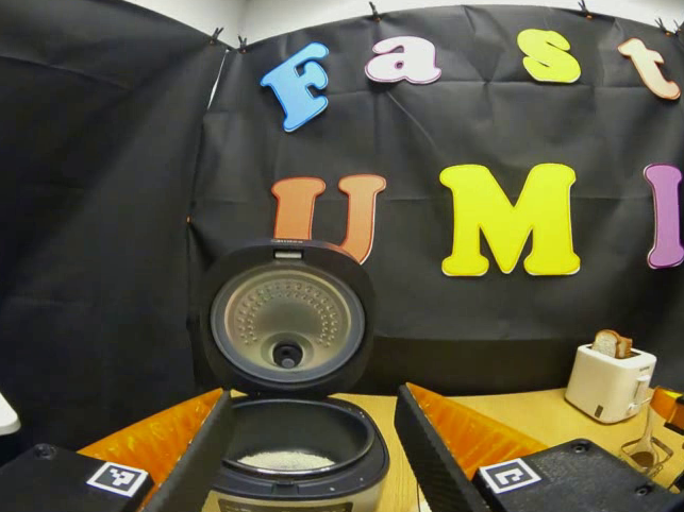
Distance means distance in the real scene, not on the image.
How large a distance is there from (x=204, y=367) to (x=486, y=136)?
3.574ft

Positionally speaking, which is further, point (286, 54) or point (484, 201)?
point (286, 54)

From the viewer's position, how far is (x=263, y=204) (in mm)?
930

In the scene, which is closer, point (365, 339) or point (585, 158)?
point (365, 339)

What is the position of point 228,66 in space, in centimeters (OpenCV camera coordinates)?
(-42.5, -82.9, 104.8)

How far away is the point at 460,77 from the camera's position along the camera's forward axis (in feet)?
2.507

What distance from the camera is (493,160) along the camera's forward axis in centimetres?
72.8

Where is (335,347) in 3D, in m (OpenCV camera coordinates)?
(-0.007, 0.136, 0.423)

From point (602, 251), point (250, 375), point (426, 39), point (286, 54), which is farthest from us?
point (286, 54)

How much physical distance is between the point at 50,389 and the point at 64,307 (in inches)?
10.56

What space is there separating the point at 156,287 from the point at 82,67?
2.595 feet

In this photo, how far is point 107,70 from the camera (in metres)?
0.660

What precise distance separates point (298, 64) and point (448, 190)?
70.4 centimetres

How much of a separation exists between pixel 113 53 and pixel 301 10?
0.819 meters

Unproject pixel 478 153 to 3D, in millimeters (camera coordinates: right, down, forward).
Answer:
(337, -282, 743)

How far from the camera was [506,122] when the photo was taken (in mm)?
714

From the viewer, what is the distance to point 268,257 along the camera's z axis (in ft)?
1.215

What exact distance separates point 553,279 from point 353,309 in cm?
54.6

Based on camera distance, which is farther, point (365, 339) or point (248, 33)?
point (248, 33)

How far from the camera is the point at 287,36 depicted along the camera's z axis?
98.0 centimetres

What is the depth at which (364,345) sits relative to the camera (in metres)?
0.422

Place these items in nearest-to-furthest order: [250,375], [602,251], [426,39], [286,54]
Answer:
[250,375] → [602,251] → [426,39] → [286,54]

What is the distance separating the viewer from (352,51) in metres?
0.896
